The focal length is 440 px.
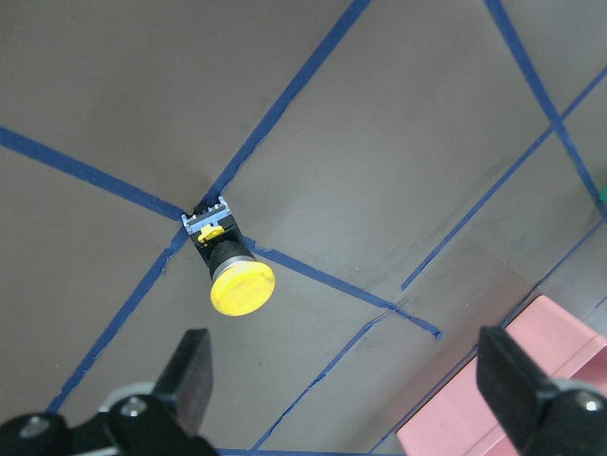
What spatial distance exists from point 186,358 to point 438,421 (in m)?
0.594

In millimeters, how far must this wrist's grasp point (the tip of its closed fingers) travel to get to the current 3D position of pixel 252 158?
164

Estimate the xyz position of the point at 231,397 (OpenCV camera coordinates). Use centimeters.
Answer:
(-7.8, 16.8, 43.7)

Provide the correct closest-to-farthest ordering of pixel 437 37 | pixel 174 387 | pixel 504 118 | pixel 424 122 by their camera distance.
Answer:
pixel 174 387 → pixel 437 37 → pixel 424 122 → pixel 504 118

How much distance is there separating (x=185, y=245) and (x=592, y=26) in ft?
1.183

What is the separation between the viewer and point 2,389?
1.030 ft

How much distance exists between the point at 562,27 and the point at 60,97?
0.352 metres

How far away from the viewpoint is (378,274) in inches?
16.65

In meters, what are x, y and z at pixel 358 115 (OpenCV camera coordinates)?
(0.032, -0.077, 0.306)

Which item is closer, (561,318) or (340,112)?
(340,112)

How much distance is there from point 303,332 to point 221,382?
3.51 inches

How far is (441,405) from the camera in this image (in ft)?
2.067

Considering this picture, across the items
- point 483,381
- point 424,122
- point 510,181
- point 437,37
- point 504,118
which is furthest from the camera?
point 510,181

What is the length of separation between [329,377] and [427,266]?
0.167 metres

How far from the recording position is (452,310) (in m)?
0.525

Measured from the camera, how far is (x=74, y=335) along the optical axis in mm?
314

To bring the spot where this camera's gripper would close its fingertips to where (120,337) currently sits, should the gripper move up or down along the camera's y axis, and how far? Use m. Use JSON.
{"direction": "down", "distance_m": 0.045}

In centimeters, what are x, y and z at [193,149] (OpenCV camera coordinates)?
(-7.1, -4.7, 27.0)

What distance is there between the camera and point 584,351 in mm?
542

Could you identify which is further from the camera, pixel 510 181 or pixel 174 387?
pixel 510 181

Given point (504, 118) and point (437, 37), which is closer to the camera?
point (437, 37)

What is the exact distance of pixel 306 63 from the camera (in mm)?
268

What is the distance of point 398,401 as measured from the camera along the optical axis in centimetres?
60.7

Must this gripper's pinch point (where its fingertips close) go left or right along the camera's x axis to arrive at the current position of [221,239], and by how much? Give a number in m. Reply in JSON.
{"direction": "left", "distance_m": 0.067}

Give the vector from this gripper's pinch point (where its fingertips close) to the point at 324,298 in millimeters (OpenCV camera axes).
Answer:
(1, 28, 250)

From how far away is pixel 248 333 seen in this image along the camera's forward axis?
39.3cm

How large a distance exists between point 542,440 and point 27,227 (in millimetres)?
272
